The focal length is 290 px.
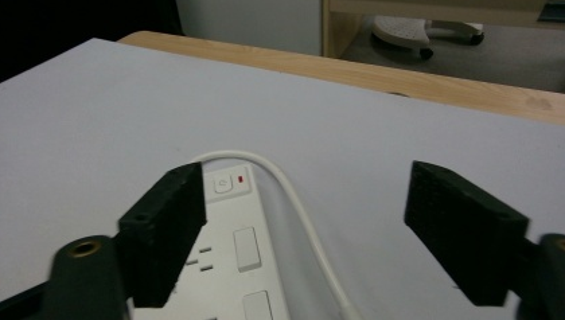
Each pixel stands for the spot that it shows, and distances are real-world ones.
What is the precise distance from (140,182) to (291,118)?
16.2 cm

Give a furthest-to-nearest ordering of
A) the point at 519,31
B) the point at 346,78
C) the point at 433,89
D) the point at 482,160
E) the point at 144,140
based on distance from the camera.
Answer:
the point at 519,31 → the point at 346,78 → the point at 433,89 → the point at 144,140 → the point at 482,160

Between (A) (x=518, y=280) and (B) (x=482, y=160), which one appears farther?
(B) (x=482, y=160)

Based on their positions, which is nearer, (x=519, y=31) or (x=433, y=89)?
(x=433, y=89)

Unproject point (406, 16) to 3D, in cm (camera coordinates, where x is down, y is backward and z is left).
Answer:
(-58.9, -119.9, -51.2)

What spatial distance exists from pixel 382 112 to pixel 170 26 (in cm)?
151.7

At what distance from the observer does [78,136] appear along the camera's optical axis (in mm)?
325

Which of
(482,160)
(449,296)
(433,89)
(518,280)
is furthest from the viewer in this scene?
(433,89)

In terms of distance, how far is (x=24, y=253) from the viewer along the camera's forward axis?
22.3 centimetres

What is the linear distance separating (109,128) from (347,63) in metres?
0.33

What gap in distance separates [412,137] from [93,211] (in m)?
0.30

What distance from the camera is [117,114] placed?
34.8 cm

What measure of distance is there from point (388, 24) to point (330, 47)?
46.2cm

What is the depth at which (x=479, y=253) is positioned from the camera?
0.237 ft

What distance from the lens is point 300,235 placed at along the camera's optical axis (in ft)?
0.71

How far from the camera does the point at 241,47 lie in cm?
49.8

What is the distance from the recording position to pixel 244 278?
0.17 meters

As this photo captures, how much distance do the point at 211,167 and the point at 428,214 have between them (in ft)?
0.70

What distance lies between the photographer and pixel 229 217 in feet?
0.67

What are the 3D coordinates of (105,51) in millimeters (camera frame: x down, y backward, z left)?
(-184, -489, 300)

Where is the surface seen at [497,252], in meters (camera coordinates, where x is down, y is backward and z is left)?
(0.022, -0.068, -0.050)

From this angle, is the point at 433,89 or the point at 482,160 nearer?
the point at 482,160

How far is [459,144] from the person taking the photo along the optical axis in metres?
0.27
